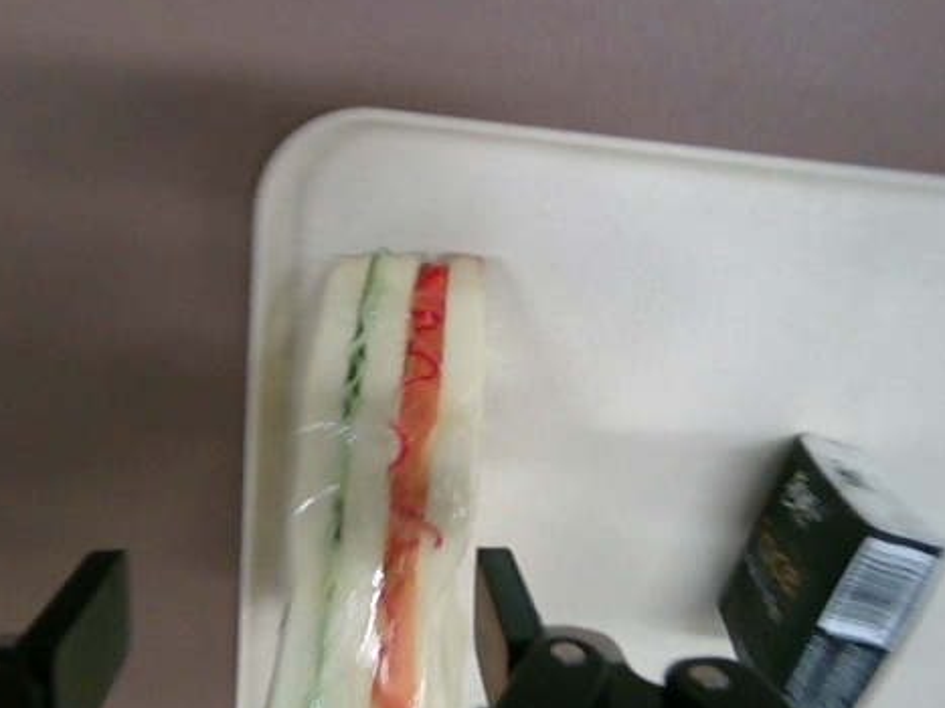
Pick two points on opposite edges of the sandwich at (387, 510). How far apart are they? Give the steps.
Real size ≈ 4.8 cm
Edge pixels: (290, 506), (474, 515)
Apparent size = √((474 − 290)² + (515 − 506)²) = 184 px
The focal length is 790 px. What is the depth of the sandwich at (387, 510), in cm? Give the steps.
Depth = focal length × real size / apparent size = 790 × 4.8 / 184 = 20.6 cm
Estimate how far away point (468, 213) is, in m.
0.25
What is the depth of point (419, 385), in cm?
21.0
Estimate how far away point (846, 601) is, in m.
0.21
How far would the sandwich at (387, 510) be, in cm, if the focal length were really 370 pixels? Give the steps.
Depth = focal length × real size / apparent size = 370 × 4.8 / 184 = 9.7 cm
